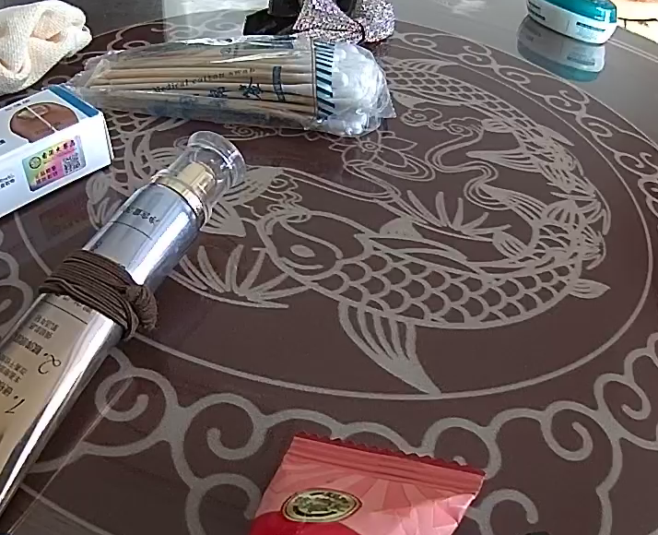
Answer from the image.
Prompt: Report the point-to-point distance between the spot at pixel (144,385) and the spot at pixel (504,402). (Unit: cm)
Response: A string stretched from the spot at pixel (144,385) to the spot at pixel (504,402) would measure 9.3 centimetres.

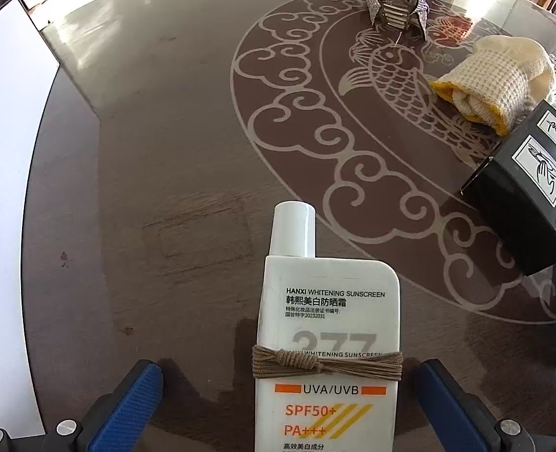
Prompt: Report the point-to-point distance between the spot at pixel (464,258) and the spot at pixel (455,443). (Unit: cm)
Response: A string stretched from the spot at pixel (464,258) to the spot at pixel (455,443) would measure 7.9 centimetres.

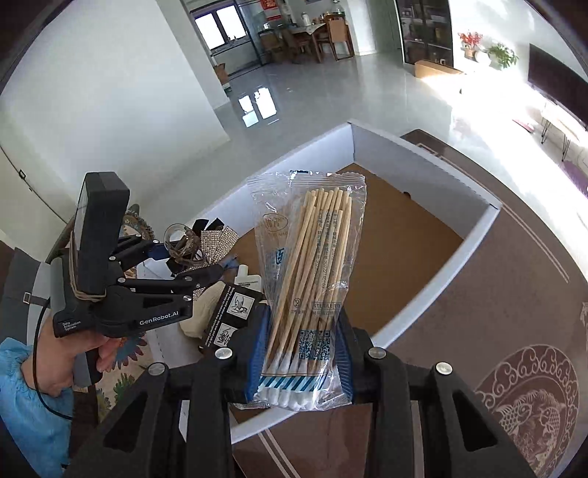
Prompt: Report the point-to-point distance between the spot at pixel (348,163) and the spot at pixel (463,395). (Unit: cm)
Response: A string stretched from the spot at pixel (348,163) to the spot at pixel (463,395) would measure 44.0 centimetres.

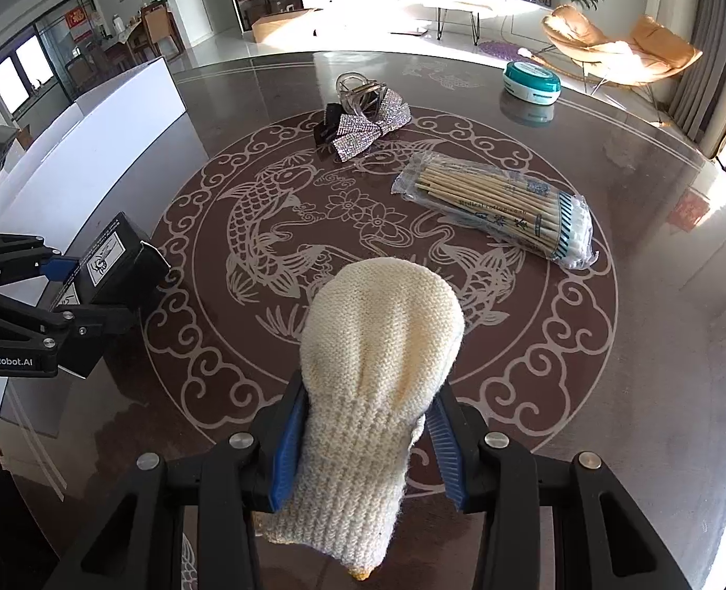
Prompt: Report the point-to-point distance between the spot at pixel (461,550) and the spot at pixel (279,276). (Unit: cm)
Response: A string stretched from the spot at pixel (461,550) to the spot at pixel (279,276) would measure 19.4 centimetres.

